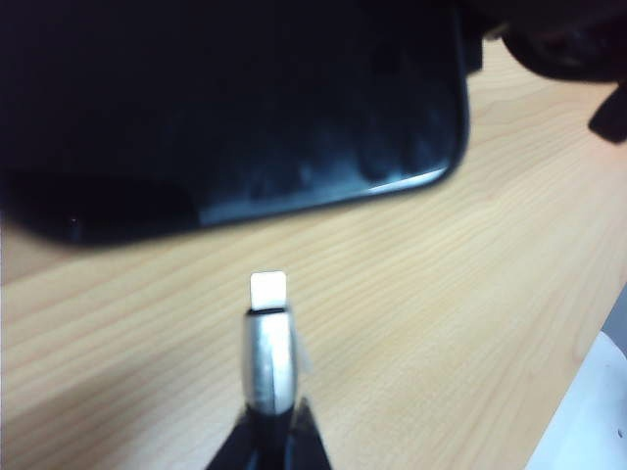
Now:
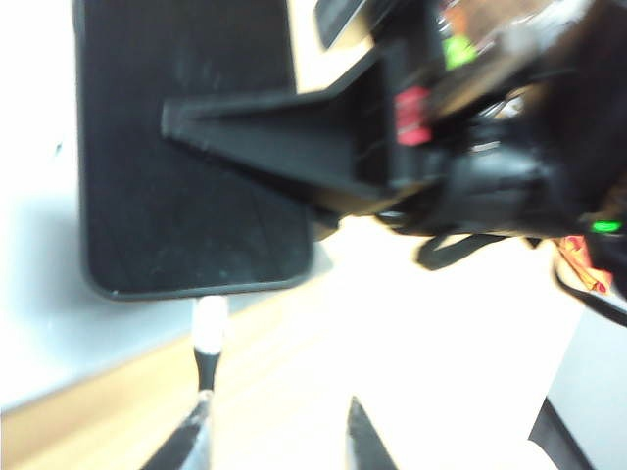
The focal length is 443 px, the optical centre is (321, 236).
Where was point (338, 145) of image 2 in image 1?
out of view
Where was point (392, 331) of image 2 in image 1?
[468, 200]
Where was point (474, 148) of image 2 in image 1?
out of view
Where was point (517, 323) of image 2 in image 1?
[600, 213]
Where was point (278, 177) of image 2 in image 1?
out of view
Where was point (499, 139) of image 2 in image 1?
out of view
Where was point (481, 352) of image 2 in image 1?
[560, 238]
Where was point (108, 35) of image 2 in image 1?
out of view
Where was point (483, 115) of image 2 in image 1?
out of view
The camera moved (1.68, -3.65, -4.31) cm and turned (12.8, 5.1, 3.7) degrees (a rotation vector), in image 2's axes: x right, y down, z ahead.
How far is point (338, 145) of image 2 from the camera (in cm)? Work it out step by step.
Same point in image 1: out of view, so can't triangulate
Depth ≈ 17.7 cm
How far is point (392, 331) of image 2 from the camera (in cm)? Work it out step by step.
Same point in image 1: (468, 200)
Lens distortion: small
With the camera's turn undone = (468, 200) rotated by (-12.8, -5.1, -3.7) degrees = (426, 291)
Shift in y = 291 − 331 = -40 px
Pixels from centre = 291 − 236 = 55 px
Depth = (focal length × move down − pixels from centre × move ahead) / shift = (443 × (-3.65) − 55 × (-4.31)) / (-40) = (-1616.95 − (-237.05)) / (-40) = -1379.9 / (-40) = 34.5 cm
